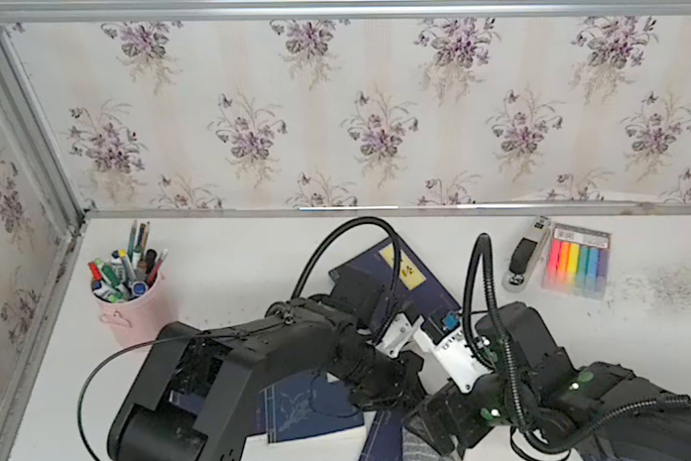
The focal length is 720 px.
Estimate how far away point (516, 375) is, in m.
0.690
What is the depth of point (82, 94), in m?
1.098
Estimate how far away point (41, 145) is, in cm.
112.9
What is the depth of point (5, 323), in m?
1.084
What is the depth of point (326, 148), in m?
1.203
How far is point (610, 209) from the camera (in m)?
1.278
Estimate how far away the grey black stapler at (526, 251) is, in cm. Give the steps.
Endpoints: (508, 287), (543, 215)
Physical size ≈ 13.5 cm
Size in pixels = √((543 - 508)² + (287 - 215)²) = 80 px
Depth = focal length · physical size / size in pixels = 720 · 13.5 / 80 = 121.5 cm
